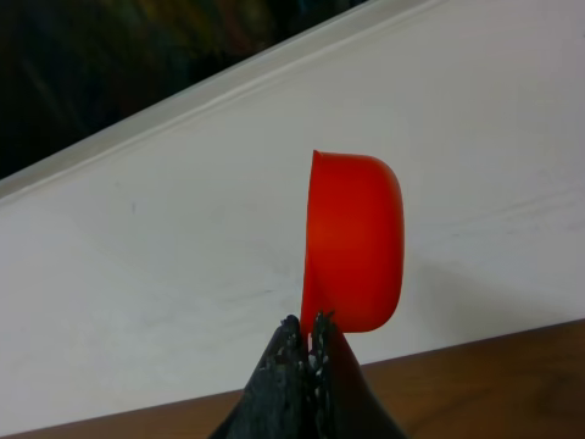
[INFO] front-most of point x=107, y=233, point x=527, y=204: point x=527, y=204
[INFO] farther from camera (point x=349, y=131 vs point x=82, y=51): point x=82, y=51
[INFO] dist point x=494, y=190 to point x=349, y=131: 0.152 meters
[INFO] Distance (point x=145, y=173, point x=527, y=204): 0.393 meters
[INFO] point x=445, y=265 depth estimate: 0.418 meters
